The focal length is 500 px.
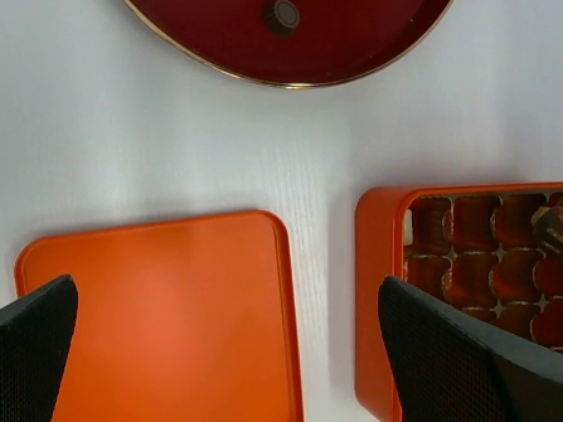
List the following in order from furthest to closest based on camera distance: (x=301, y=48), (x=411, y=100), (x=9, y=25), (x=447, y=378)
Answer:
(x=411, y=100) → (x=301, y=48) → (x=9, y=25) → (x=447, y=378)

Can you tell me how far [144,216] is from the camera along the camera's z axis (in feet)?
1.08

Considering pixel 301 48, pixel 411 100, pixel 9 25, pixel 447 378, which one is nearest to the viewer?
pixel 447 378

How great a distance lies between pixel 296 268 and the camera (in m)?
0.37

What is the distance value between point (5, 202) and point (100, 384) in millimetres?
137

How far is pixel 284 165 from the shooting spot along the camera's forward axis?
36.4cm

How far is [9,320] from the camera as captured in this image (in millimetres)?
102

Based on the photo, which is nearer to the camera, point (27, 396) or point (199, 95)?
point (27, 396)

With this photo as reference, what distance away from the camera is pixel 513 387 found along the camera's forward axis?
82mm

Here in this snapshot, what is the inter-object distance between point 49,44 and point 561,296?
1.370 ft

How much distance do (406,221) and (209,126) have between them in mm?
163

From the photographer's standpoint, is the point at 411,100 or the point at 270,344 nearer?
the point at 270,344

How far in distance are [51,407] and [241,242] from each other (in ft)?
0.78

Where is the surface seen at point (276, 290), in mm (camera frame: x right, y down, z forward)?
(-4, 59, 367)

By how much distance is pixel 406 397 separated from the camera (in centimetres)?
13.0

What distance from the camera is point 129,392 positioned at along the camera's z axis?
33.2 centimetres

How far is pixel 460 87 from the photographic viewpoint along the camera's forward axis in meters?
0.41

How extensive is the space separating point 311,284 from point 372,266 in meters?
0.05

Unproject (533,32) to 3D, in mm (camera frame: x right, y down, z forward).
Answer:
(211, -150, 437)

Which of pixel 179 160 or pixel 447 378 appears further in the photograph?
pixel 179 160

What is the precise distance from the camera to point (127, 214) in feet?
1.07

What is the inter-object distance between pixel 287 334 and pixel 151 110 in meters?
0.19

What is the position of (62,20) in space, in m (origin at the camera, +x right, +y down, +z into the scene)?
(-0.138, -0.120, 0.303)
